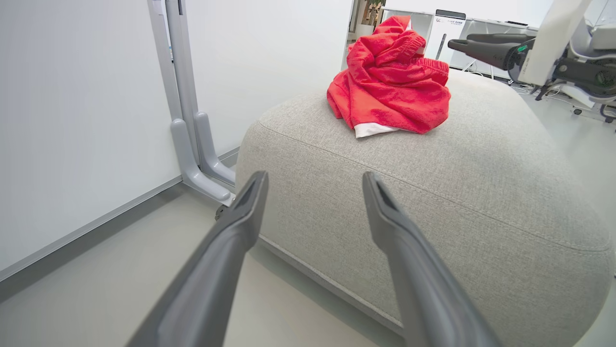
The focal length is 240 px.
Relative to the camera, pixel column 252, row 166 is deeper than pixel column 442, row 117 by 6.2 centimeters.
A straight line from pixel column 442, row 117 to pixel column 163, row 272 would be 59.4 centimeters long.
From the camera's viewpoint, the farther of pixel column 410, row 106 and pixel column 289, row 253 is pixel column 289, row 253.
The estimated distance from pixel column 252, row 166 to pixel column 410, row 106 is 26.5 centimeters.
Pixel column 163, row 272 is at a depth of 48.2 centimeters.
